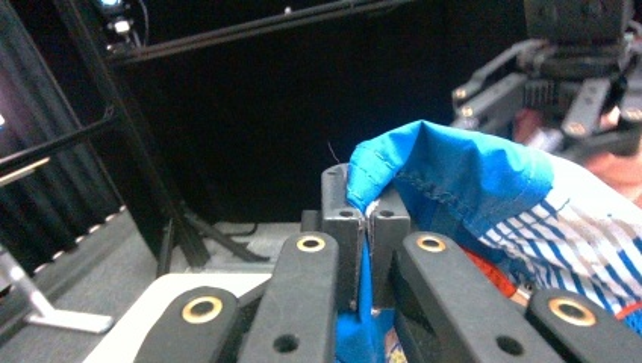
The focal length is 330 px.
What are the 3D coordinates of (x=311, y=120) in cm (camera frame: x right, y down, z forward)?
(-3.8, -23.5, 124.9)

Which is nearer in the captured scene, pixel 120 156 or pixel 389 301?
pixel 389 301

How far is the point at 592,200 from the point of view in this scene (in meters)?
0.107

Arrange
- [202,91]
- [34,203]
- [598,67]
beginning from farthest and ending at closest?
1. [34,203]
2. [202,91]
3. [598,67]

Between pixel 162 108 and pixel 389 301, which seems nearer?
pixel 389 301

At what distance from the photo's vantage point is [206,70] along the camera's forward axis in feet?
4.125

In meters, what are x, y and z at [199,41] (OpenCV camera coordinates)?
(-0.388, -0.448, 1.041)

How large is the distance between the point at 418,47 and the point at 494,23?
0.687ft

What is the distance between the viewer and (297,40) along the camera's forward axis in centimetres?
110.5

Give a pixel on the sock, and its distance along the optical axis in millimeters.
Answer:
(485,197), 97 millimeters

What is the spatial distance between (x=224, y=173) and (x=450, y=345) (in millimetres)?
1530

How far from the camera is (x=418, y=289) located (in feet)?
0.215

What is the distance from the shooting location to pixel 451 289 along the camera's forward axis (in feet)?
0.196

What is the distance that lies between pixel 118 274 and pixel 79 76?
103.5cm

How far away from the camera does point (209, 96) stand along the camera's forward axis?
4.307ft

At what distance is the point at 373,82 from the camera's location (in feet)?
3.621

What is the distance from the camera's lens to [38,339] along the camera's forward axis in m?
1.408

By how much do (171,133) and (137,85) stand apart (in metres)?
0.233
